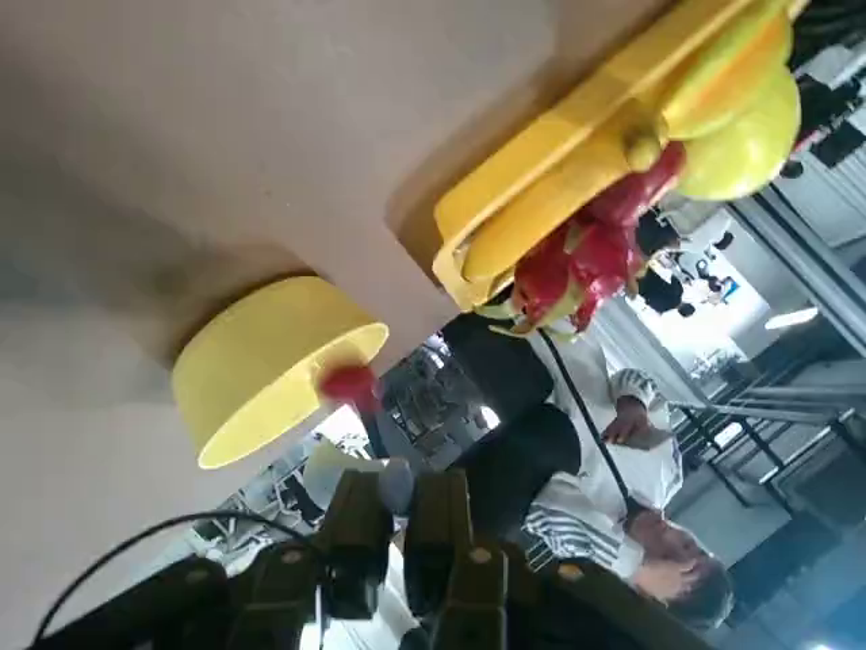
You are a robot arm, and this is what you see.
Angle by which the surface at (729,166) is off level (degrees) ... 48
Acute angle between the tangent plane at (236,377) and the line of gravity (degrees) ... 16
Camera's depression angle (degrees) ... 10
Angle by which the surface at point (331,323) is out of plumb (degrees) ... 17
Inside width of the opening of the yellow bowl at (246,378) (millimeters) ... 108
